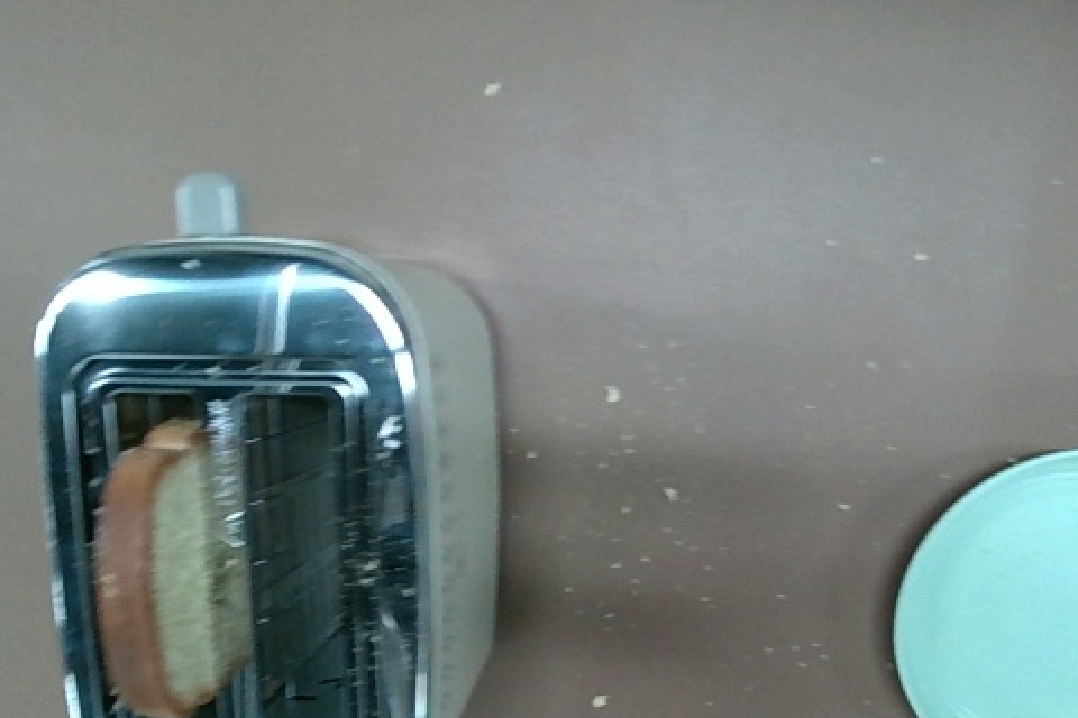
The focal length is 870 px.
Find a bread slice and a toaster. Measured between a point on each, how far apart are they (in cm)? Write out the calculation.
Bread slice: pixel (176, 633), depth ≈ 30.8 cm
Toaster: pixel (335, 366), depth ≈ 31.7 cm
Difference across the image ≈ 11.1 cm
Depth difference = 31.7 - 30.8 = 0.9 cm
Distance = sqrt(difference across the image^2 + depth difference^2) = sqrt(11.1^2 + 0.9^2) = 11.1 cm
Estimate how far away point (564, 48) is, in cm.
46.3
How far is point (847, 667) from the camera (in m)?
0.511
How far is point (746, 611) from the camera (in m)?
0.510
